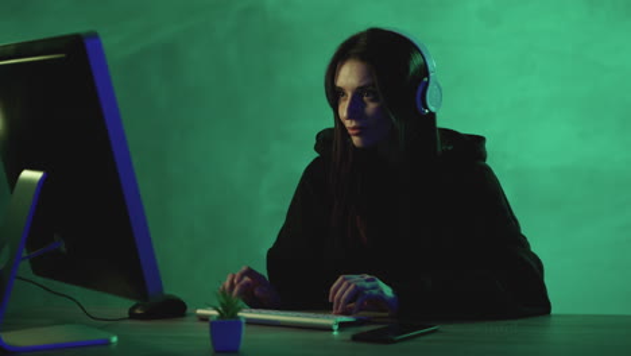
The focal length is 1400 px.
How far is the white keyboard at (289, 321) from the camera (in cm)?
234.5
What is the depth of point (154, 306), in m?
2.54
